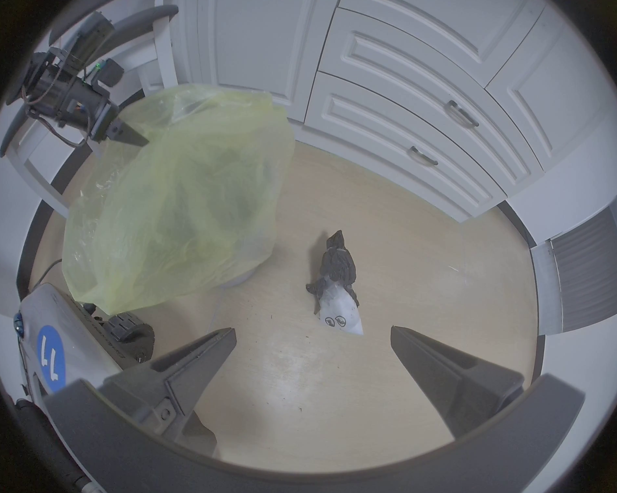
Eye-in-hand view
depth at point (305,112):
45.2 centimeters
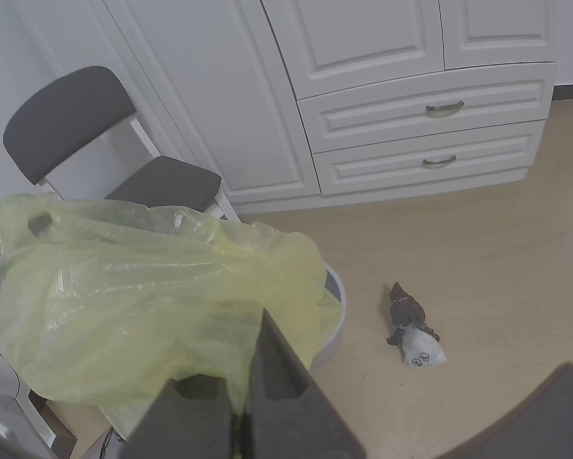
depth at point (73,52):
43.1 centimeters
